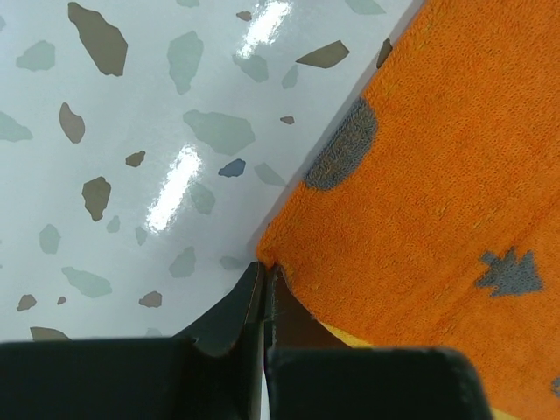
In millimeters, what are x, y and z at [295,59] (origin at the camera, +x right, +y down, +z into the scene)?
(3, -55, 122)

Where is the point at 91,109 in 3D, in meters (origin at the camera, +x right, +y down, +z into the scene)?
(-0.072, -0.038, 0.125)

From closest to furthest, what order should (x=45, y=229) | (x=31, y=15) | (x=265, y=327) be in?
(x=265, y=327)
(x=31, y=15)
(x=45, y=229)

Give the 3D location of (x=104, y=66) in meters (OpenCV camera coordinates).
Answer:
(-0.064, -0.052, 0.120)

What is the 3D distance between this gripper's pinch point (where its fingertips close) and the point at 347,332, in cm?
5.0

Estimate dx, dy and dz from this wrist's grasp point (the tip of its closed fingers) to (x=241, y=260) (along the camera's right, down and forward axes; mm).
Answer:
(-11, -4, 2)

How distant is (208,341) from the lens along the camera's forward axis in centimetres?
6.9

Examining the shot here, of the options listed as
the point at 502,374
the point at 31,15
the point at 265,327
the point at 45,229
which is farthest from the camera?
the point at 502,374

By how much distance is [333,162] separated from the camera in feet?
0.442

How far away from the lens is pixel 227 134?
5.14 inches

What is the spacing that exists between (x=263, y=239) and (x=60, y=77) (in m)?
0.096

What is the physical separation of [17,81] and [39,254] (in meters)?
0.070

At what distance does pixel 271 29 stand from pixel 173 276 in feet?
0.354

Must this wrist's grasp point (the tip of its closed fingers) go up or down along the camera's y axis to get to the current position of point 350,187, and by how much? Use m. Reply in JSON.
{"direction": "up", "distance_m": 0.035}

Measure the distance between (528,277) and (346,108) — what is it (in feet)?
0.366

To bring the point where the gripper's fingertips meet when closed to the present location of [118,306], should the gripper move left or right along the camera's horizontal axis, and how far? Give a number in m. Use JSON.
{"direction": "left", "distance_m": 0.069}

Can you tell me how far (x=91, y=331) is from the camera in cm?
16.0

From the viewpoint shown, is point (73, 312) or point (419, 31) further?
point (73, 312)

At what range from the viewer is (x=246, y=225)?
0.475 ft

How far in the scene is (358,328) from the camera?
0.158 metres

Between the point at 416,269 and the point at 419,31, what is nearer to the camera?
the point at 419,31

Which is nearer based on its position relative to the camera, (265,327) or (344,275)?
(265,327)

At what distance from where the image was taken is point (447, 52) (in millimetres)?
122

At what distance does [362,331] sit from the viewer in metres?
0.158

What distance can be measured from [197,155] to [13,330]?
123mm

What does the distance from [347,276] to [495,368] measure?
9.3 centimetres

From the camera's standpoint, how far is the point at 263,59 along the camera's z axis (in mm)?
122
